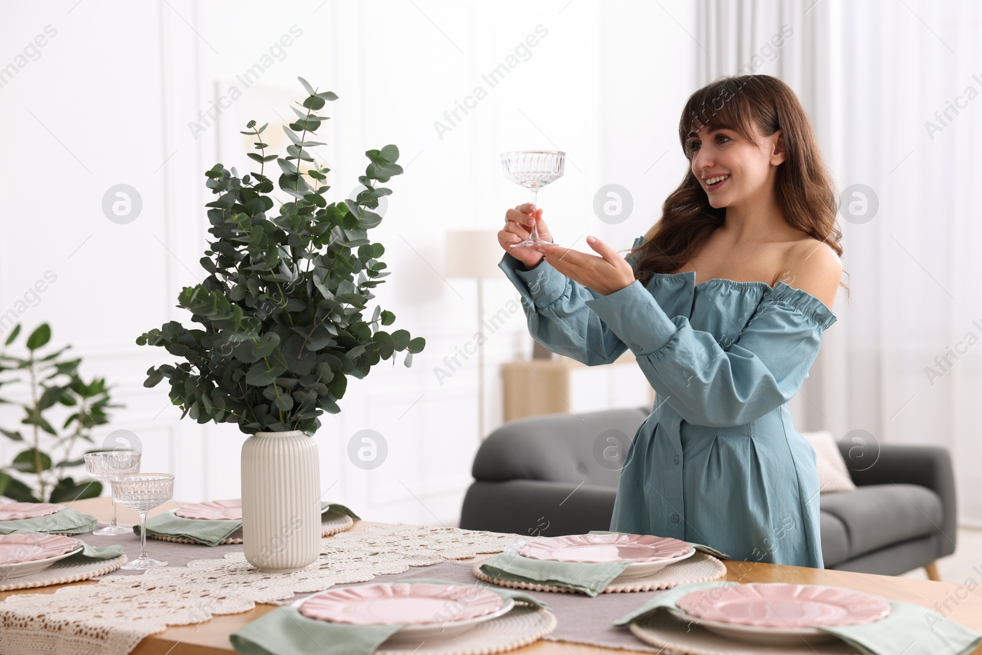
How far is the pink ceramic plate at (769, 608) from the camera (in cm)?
103.1
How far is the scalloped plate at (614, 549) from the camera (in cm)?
132.7
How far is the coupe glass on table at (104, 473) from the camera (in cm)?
153.6
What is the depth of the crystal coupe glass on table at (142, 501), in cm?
141.9
